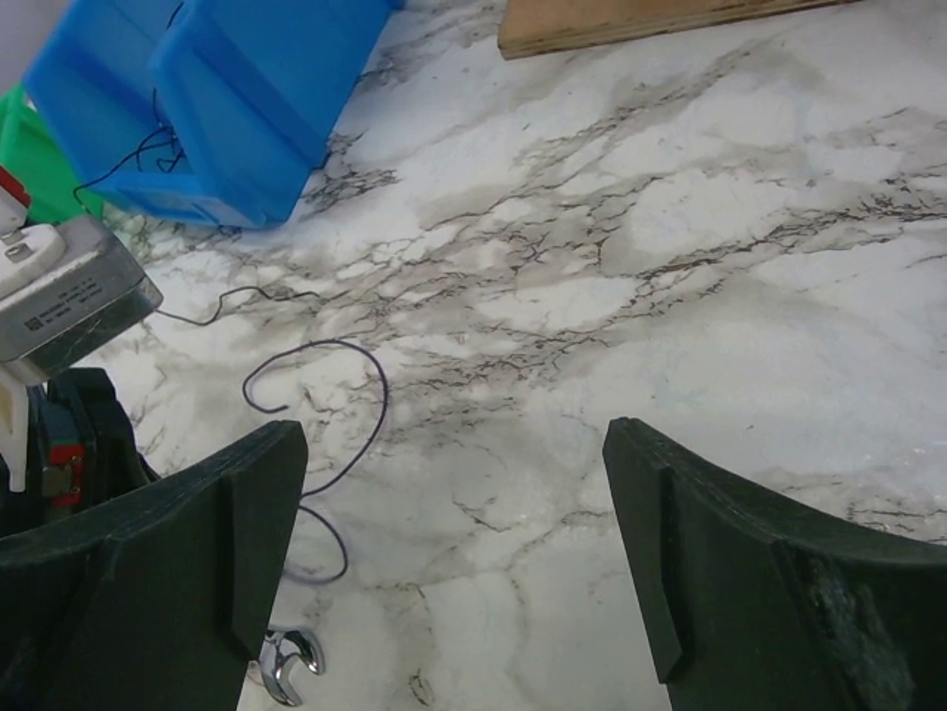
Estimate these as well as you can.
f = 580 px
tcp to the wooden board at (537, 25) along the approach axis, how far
Roughly 26.9 centimeters.

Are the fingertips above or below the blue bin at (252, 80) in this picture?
Below.

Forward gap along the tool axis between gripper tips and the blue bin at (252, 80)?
Roughly 24.4 centimeters.

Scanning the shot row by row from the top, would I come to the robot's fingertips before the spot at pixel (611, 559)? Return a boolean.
True.

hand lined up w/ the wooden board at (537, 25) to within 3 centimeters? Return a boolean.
False

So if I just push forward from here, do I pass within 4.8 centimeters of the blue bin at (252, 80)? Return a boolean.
False

